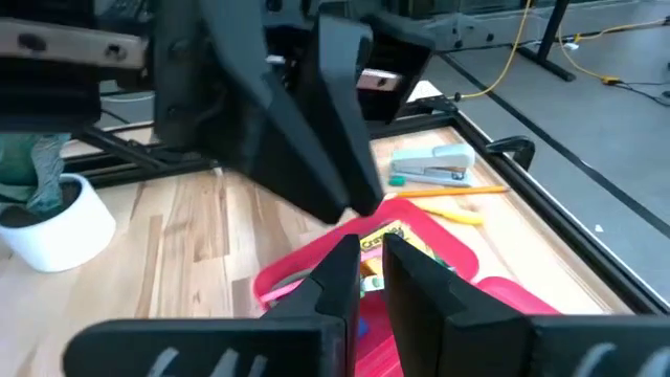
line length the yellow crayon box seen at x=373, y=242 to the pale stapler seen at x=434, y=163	17.0 centimetres
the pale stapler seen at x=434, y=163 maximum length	11.7 centimetres
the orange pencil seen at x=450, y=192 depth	49.1 centimetres
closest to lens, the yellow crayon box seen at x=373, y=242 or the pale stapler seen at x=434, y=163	the yellow crayon box
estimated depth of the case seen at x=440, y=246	38.3 centimetres
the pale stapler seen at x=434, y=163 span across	4.9 centimetres
